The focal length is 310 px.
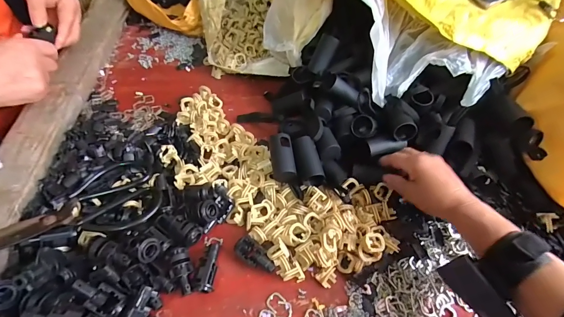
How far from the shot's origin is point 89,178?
0.393 metres

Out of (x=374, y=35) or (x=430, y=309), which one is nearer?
(x=430, y=309)

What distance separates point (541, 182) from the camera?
423 millimetres

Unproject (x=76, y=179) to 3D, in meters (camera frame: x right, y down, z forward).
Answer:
(-0.265, 0.027, 0.396)

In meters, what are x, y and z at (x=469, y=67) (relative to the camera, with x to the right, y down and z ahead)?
(0.262, -0.127, 0.427)

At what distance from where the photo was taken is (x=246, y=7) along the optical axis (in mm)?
603

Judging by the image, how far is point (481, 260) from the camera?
315 mm

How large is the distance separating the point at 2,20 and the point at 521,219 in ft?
2.703

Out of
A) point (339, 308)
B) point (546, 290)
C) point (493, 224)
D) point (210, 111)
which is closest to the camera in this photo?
point (546, 290)

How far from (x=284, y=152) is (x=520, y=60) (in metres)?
0.360

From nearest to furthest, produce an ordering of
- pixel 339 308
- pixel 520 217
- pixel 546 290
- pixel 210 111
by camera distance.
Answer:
1. pixel 546 290
2. pixel 339 308
3. pixel 520 217
4. pixel 210 111

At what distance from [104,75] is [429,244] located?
598mm

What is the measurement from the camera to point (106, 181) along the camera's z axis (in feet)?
1.303

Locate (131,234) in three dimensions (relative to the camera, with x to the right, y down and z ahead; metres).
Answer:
(-0.183, 0.092, 0.371)

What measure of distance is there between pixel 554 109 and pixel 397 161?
23.0cm

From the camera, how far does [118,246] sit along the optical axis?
33.6 centimetres

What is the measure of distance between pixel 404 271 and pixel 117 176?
1.262ft

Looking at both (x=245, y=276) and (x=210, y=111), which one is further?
(x=210, y=111)

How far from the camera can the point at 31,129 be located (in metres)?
0.435

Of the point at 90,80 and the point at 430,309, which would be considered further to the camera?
the point at 90,80

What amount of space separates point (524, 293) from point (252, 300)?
0.873ft

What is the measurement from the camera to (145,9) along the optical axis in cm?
61.0

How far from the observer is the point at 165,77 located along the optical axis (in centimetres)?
57.1
